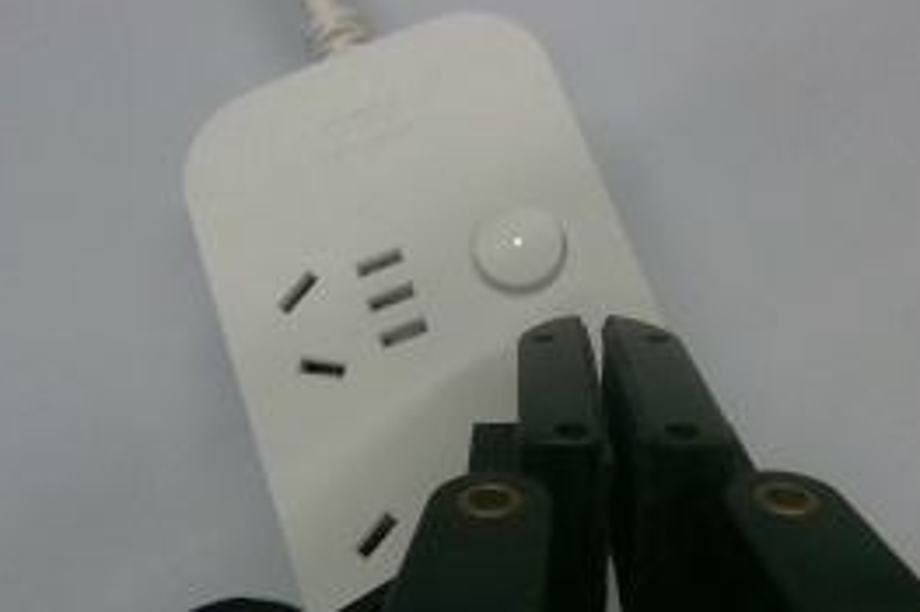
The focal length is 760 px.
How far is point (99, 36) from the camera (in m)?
0.181
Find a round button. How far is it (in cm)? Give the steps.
Pixel: (519, 250)
Opposite edges: (473, 250), (564, 250)
Size in the image = 564 − 473 = 91 px
Real size ≈ 1.5 cm
Distance from the camera = focal length × real size / size in the image = 760 × 1.5 / 91 = 12.5 cm
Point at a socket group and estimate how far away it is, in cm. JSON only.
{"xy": [341, 312], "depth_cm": 12.8}
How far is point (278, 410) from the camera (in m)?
0.127
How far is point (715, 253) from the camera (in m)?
0.155
